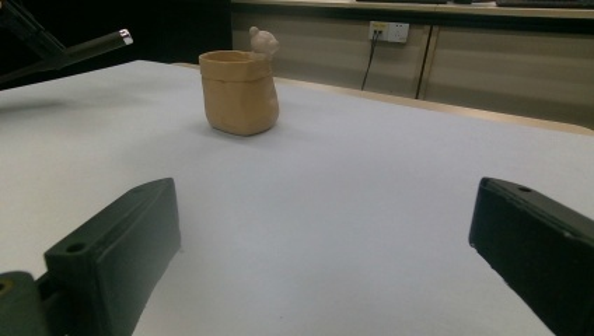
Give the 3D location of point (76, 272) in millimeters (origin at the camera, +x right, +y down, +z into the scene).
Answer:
(-39, 19, 54)

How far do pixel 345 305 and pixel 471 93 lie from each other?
145.3cm

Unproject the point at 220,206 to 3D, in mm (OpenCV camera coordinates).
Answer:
(-57, 29, 230)

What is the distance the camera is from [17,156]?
29.5cm

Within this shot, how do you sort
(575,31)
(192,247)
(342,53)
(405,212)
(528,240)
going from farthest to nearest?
(342,53)
(575,31)
(405,212)
(192,247)
(528,240)

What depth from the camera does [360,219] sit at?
0.217m

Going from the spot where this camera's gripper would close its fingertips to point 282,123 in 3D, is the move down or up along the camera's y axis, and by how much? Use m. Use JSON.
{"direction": "up", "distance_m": 0.058}

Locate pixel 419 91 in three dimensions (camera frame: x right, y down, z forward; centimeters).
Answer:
(57.7, -35.7, 142.6)

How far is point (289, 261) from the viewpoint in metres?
0.185

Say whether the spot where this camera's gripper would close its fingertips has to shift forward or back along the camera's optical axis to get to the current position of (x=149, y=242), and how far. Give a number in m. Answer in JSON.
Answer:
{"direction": "back", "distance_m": 0.040}

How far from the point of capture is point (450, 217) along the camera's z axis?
0.218 meters

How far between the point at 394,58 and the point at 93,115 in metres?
1.314

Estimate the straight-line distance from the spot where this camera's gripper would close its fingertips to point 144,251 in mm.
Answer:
62

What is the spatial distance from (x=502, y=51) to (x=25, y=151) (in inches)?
58.95

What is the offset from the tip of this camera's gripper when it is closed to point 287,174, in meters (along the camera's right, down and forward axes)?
(-0.016, -0.001, 0.155)

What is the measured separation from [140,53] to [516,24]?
4.655ft

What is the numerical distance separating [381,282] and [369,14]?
141.1 cm

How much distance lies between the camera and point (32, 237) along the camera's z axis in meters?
0.201

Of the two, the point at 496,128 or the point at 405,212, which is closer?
the point at 405,212

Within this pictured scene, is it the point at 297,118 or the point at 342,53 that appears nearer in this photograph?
the point at 297,118

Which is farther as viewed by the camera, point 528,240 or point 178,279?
point 178,279

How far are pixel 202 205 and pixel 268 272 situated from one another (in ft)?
0.272

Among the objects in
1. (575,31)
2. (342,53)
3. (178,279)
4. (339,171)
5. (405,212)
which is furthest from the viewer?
(342,53)

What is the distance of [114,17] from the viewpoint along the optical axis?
3.299ft

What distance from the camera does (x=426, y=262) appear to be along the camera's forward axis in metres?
0.184

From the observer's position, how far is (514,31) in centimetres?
116.8

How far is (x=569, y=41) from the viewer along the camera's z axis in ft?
3.625
